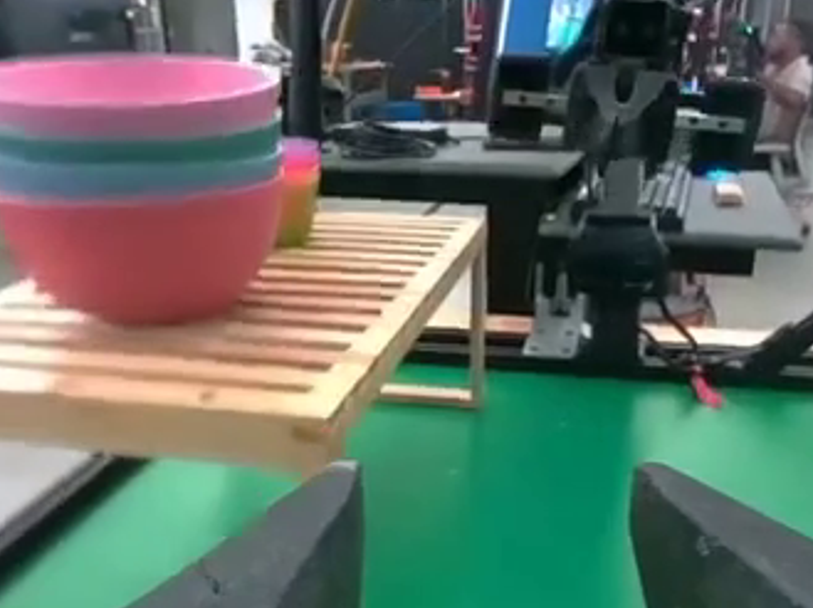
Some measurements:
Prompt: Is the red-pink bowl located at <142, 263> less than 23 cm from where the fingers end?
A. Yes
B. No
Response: B.

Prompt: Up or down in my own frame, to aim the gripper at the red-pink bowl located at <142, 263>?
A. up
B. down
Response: B.

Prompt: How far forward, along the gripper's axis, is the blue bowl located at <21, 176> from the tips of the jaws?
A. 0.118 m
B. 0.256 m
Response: B.

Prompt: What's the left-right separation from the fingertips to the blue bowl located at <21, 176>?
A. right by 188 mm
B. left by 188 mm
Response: B.

